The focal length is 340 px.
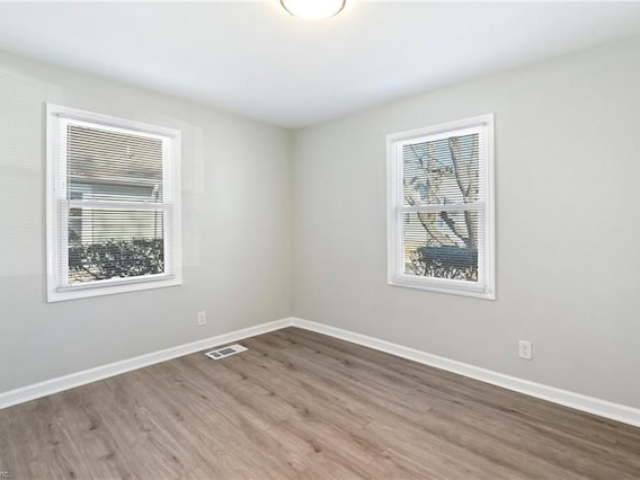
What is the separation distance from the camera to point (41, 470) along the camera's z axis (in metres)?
1.82

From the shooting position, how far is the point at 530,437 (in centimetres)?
199

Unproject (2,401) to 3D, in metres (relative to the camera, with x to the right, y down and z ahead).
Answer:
(-2.21, 1.13, 2.45)

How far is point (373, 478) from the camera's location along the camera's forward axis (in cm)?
171

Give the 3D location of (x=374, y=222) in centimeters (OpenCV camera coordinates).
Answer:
(58, -18, 353)

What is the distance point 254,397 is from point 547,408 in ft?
6.84

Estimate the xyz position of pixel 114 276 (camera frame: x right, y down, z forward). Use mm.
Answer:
(-1806, 323, 3054)

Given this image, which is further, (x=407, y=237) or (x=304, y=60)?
(x=407, y=237)

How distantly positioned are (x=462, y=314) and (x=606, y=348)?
970mm

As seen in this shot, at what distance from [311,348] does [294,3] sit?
2.95m

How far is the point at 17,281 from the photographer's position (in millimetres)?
2534

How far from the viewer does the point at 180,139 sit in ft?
11.0

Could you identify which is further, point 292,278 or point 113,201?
point 292,278

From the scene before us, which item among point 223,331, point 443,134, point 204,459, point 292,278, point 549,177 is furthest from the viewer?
point 292,278

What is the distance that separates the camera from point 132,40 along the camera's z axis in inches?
90.9

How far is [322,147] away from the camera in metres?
4.03

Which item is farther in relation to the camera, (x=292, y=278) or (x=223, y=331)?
(x=292, y=278)

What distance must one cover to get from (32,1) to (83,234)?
162 centimetres

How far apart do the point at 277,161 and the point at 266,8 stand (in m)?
2.33

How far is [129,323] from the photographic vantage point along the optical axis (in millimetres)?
3070

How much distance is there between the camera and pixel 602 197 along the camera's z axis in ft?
7.24

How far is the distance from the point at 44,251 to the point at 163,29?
6.08 ft

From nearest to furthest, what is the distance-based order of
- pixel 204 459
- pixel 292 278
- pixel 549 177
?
pixel 204 459
pixel 549 177
pixel 292 278
